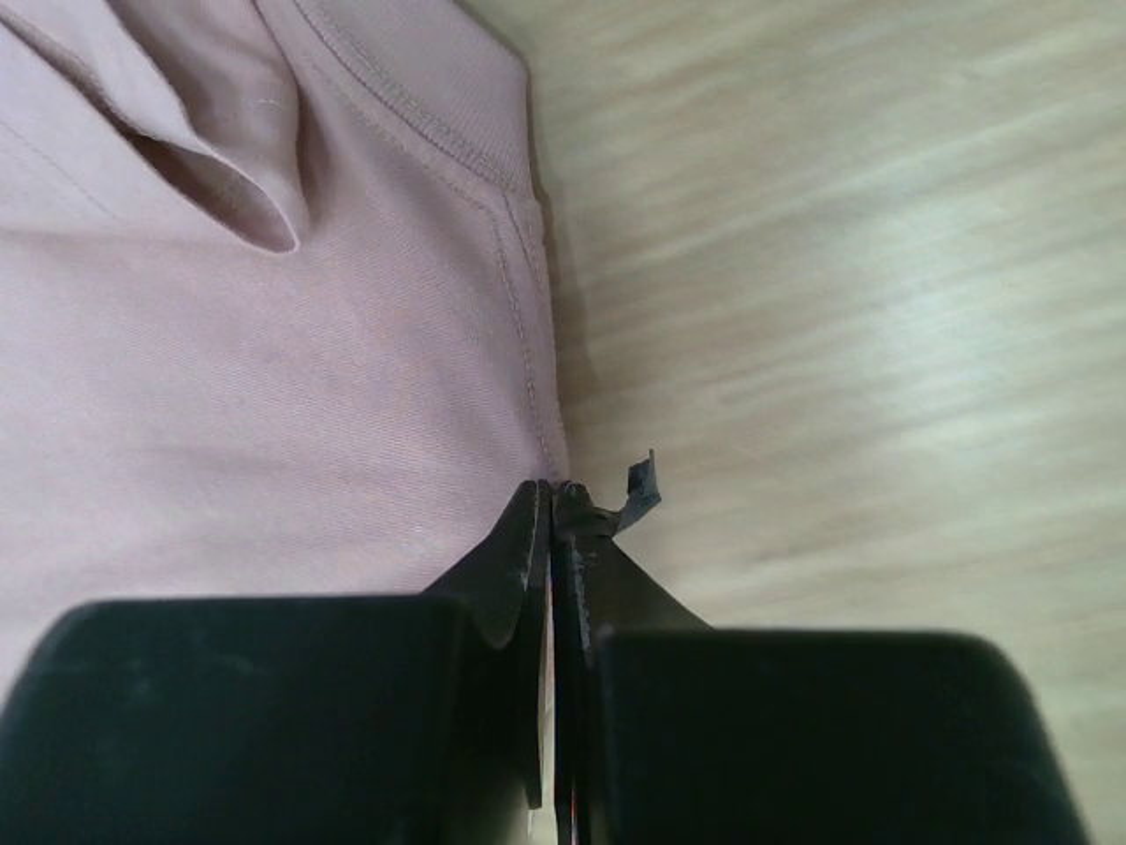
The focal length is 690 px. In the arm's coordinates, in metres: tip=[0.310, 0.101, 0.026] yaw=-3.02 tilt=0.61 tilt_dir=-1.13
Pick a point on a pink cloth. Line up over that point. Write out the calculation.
Pink cloth: pixel (278, 360)
Going straight down, the gripper lands at: (564, 484)
Error right in the picture ≈ -0.066 m
Error up in the picture ≈ 0.027 m
Picture right, in the arm's axes = (cos(yaw), sin(yaw)) = (cos(-3.02), sin(-3.02)) = (-0.993, -0.121)
Picture up, in the arm's axes = (-sin(yaw), cos(yaw)) = (0.121, -0.993)
Move = error right * picture right + error up * picture up = -0.066 * (-0.993, -0.121) + 0.027 * (0.121, -0.993) = (0.069, -0.019) m
Target = tip + move = (0.310, 0.101) + (0.069, -0.019) = (0.379, 0.082) m
Distance to move = sqrt(0.069^2 + (-0.019)^2) = 0.072 m
Lined up already (within 0.02 m)? 0.072 >= 0.02, so no
